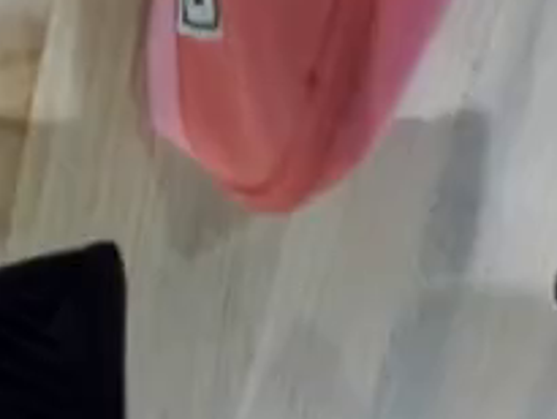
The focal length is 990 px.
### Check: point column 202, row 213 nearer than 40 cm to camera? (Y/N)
Y

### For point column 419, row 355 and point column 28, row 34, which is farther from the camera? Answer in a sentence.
The farther one is point column 419, row 355.

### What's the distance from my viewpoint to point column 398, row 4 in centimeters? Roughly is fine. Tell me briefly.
Looks like 23 cm.

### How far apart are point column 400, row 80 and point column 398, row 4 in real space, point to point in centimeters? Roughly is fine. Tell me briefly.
About 2 cm.

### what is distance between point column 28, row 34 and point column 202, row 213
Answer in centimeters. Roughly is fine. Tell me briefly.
Somewhere around 8 cm.

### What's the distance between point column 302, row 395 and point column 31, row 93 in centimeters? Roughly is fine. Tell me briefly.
approx 14 cm

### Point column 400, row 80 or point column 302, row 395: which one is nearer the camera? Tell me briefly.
Point column 400, row 80, by the look of it.

